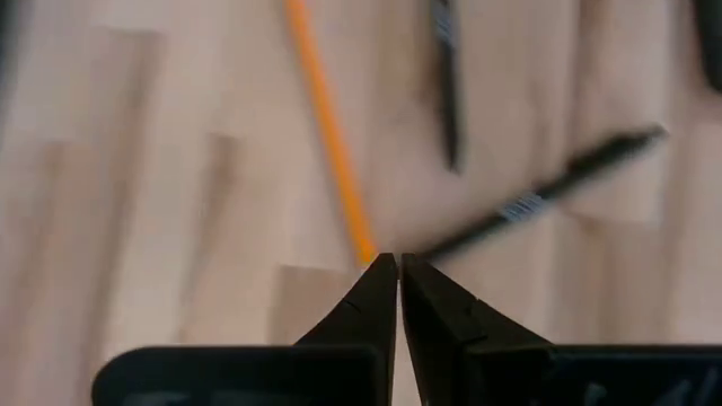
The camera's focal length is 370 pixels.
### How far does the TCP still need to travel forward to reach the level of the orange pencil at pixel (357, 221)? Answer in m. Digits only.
0.068

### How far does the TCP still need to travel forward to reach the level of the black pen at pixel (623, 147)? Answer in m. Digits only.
0.067

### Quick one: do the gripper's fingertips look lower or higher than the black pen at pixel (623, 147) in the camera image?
lower

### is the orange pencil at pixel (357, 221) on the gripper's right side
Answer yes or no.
no

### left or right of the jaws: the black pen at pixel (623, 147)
right

